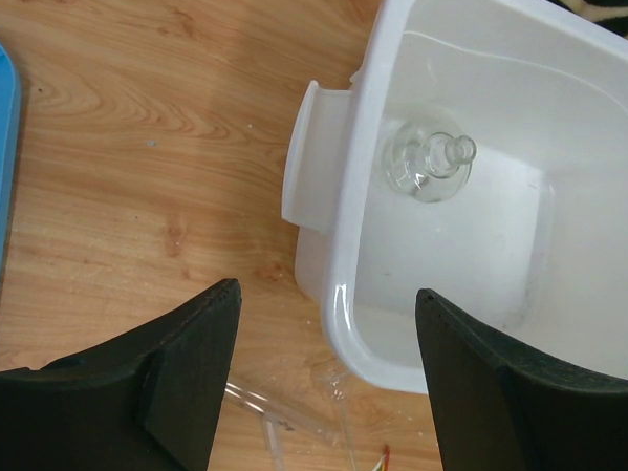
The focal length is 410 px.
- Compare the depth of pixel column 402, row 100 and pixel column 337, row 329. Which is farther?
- My answer is pixel column 402, row 100.
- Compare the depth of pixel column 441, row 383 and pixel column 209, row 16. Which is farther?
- My answer is pixel column 209, row 16.
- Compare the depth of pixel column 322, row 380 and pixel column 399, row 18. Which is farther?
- My answer is pixel column 322, row 380.
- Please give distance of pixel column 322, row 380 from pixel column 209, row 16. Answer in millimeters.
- About 339 millimetres.
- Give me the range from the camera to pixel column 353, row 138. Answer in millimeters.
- It's 201 millimetres away.
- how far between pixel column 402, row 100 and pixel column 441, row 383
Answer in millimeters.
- 300 millimetres
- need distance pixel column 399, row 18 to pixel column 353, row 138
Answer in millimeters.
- Estimated: 69 millimetres.
